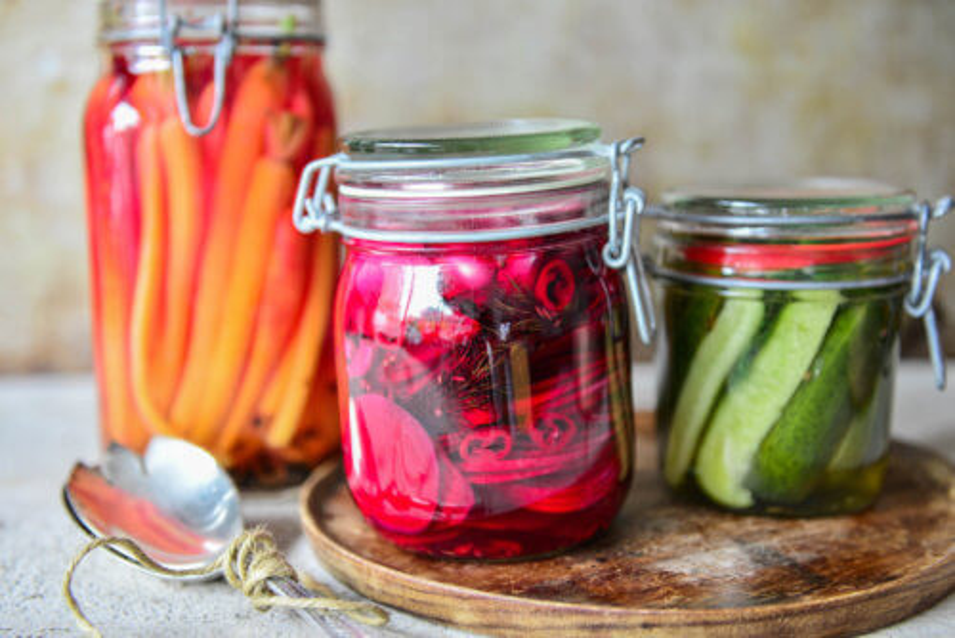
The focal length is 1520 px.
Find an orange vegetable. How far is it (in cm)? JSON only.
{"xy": [226, 228], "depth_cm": 56.5}
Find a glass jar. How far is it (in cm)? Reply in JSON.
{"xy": [482, 335], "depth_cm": 48.2}
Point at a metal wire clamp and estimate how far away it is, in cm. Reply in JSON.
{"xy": [617, 214], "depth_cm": 50.9}
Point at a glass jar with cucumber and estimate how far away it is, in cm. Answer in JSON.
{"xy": [789, 337], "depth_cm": 51.7}
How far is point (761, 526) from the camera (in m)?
0.53
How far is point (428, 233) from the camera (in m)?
0.49
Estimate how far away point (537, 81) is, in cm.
70.7
